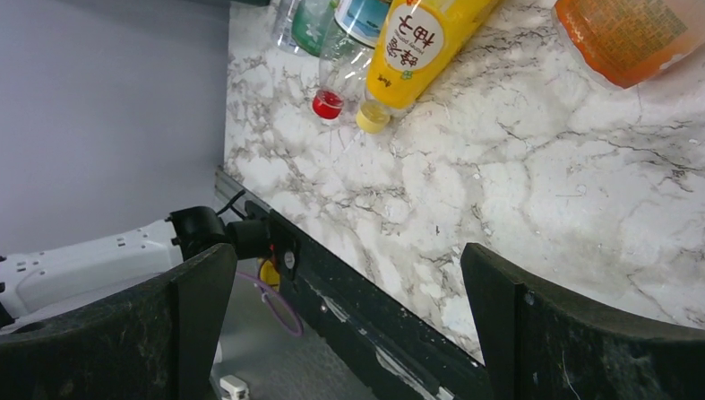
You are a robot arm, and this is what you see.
Along the camera's viewing axis, the point at (290, 139) is 57.2 centimeters out.
By my estimate, the point at (348, 257) is 47.2 centimeters from the camera.
From where the picture was taken, the point at (696, 204) is about 20.2 centimeters away.
